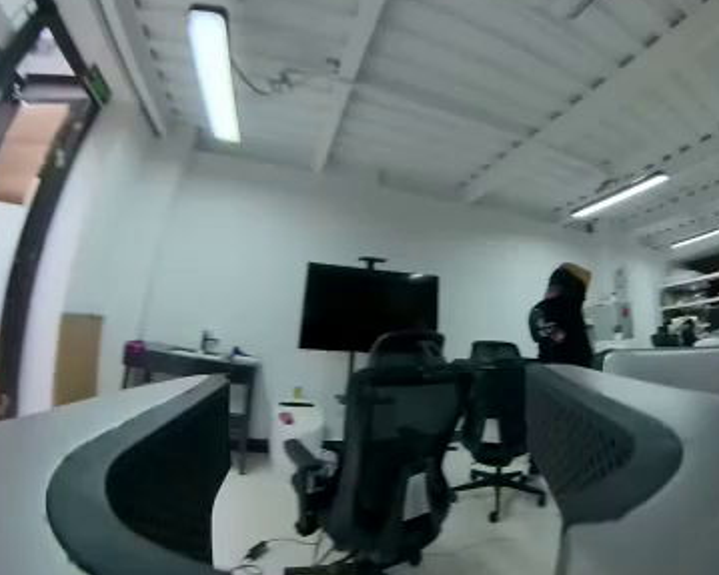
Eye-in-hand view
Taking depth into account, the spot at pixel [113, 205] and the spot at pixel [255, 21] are 1.88 m apart.
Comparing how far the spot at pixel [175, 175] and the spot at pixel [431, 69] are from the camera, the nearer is the spot at pixel [431, 69].
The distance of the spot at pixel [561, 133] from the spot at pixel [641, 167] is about 1.51 m.
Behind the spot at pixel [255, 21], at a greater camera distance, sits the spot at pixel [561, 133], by 0.56 m.
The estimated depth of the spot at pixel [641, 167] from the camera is 2.34 m.
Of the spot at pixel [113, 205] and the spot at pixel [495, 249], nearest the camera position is the spot at pixel [113, 205].
